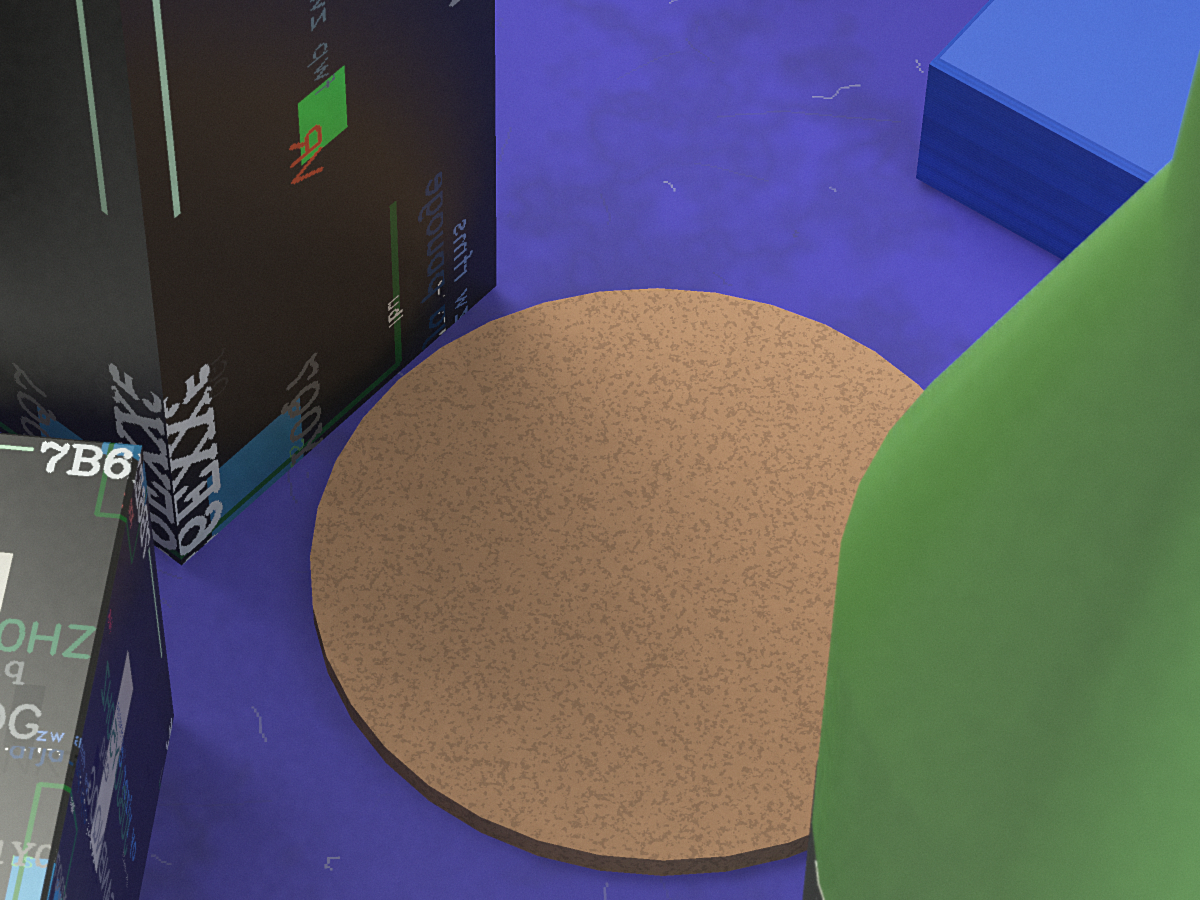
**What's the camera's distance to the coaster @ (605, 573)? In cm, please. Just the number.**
59.1

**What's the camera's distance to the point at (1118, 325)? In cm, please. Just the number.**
32.9

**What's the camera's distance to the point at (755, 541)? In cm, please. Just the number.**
59.5

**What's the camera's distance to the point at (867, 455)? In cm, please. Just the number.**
60.4

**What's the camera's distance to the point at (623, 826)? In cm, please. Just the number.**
56.6

